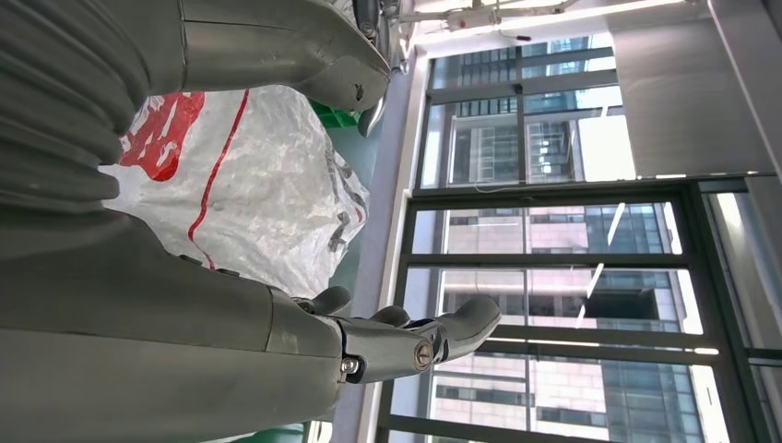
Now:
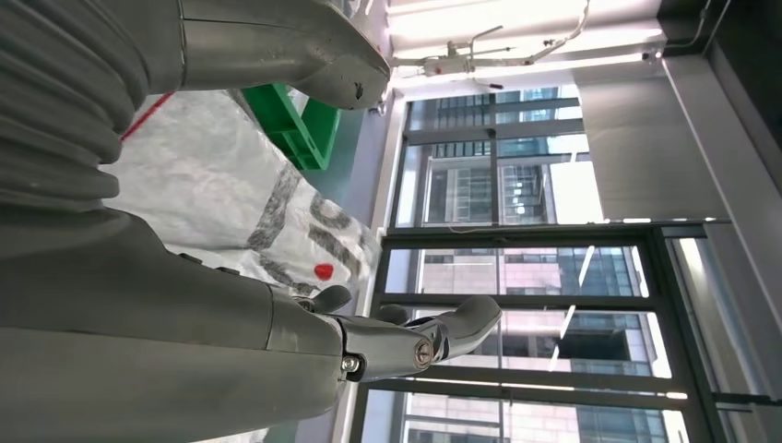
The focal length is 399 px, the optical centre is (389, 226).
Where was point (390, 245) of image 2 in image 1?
[416, 207]
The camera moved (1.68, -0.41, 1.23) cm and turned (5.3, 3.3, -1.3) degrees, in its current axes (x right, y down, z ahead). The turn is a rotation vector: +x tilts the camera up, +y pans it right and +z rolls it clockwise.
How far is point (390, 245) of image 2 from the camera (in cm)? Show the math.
In image 1: (416, 207)
Lens distortion: small
With the camera's turn undone = (416, 207) rotated by (-5.3, -3.3, 1.3) degrees = (393, 244)
Parallax in x = 393 - 390 = 3 px, too small to triangulate
Depth ≈ 318.7 cm
